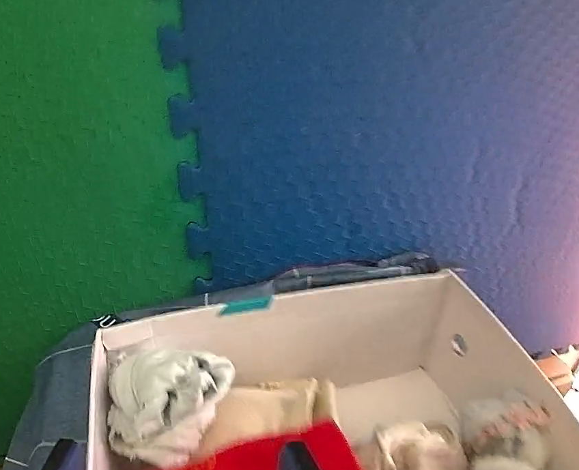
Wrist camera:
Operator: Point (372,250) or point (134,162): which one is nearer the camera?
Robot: point (134,162)
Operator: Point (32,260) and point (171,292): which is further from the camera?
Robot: point (171,292)
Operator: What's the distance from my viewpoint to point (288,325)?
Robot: 30.8cm
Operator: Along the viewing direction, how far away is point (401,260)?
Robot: 54.6cm
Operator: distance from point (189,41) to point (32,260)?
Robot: 28.9cm
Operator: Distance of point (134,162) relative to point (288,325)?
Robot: 22.9cm
